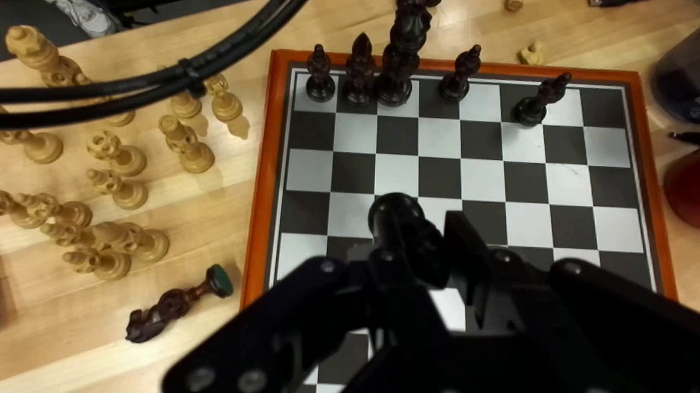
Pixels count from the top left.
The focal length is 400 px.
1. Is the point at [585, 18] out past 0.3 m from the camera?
Yes.
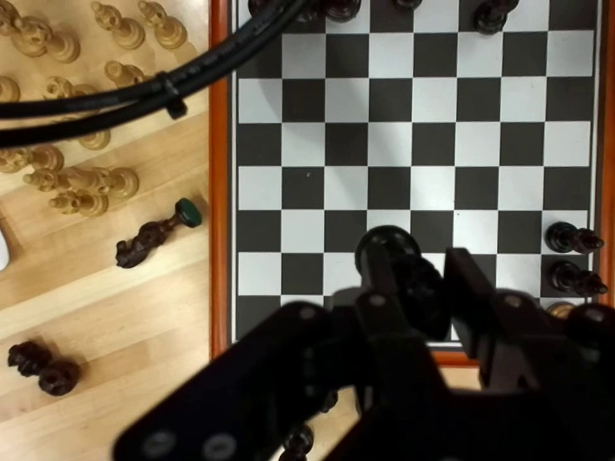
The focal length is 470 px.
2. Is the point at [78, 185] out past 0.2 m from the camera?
Yes.
